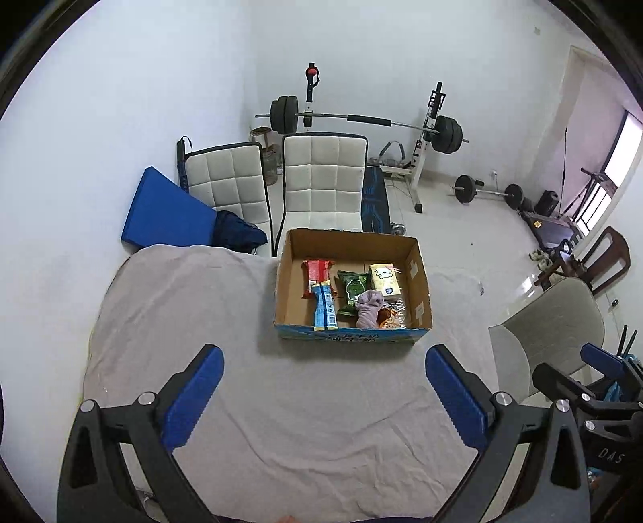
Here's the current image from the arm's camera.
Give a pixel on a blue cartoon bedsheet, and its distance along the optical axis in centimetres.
The camera can't see the blue cartoon bedsheet from here.
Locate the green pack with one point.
353,291
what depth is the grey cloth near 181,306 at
Maybe 57.9 cm.
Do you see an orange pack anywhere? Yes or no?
yes
